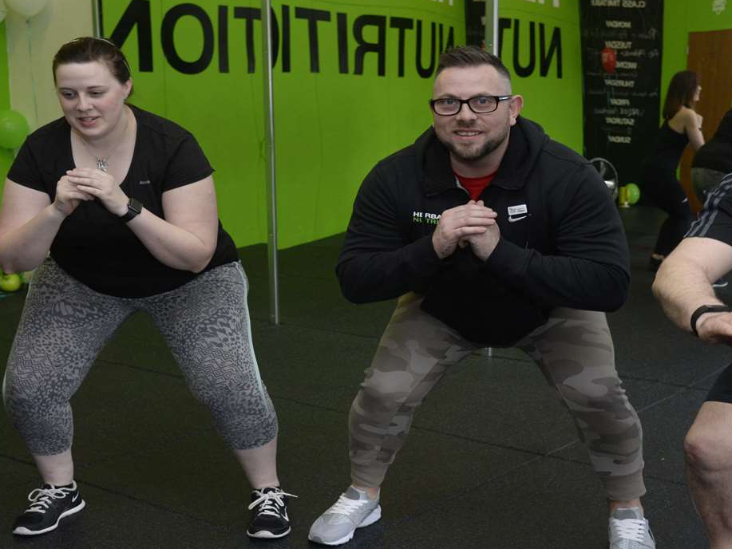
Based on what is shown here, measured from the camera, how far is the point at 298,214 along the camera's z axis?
6.32 meters

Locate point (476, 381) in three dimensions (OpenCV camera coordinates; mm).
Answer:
(461, 442, 4409)

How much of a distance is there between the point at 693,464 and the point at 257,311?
3791mm

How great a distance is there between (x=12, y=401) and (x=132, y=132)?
771 mm

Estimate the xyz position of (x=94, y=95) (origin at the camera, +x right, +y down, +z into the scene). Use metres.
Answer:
(-0.65, -0.43, 2.59)

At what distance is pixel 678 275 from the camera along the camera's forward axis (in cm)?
219

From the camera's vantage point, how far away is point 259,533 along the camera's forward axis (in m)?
2.85

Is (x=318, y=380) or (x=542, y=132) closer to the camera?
(x=542, y=132)

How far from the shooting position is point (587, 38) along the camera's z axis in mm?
4881

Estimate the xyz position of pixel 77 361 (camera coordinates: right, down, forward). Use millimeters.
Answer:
(-754, 228, 2825)

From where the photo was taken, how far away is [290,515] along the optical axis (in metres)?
3.03

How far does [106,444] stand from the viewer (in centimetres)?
370

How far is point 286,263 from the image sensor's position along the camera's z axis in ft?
20.5

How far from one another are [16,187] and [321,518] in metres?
1.15

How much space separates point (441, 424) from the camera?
3846mm

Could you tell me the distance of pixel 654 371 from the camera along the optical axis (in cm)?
449

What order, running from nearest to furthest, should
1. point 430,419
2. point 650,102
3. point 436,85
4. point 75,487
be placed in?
1. point 436,85
2. point 75,487
3. point 430,419
4. point 650,102

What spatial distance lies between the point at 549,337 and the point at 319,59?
388 centimetres

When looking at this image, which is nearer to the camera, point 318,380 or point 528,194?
point 528,194

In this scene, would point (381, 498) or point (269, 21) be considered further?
point (269, 21)

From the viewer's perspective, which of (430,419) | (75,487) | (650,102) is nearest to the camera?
(75,487)

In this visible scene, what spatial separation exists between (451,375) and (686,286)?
241cm

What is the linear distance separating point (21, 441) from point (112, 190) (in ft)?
5.37
